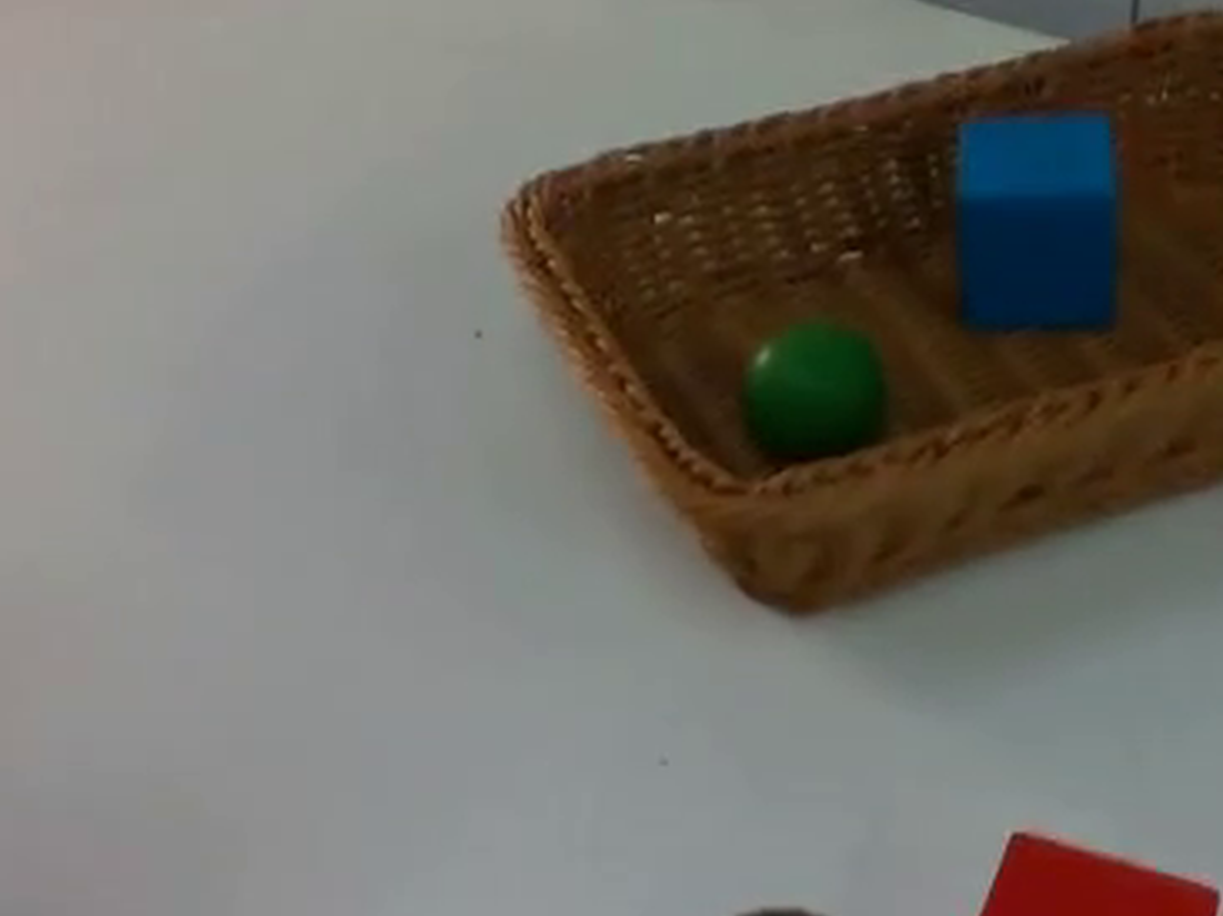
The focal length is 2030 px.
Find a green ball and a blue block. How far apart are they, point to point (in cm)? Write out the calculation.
Green ball: at (817, 379), depth ~ 59.4 cm
Blue block: at (1037, 175), depth ~ 64.2 cm
Offset in the image plane ~ 9.6 cm
Depth offset = 64.2 - 59.4 = 4.8 cm
Straight-line distance = sqrt(offset in the image plane**2 + depth offset**2) = sqrt(9.6**2 + 4.8**2) = 10.7 cm
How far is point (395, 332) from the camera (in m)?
0.70
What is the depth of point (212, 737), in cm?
56.1
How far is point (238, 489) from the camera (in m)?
0.64
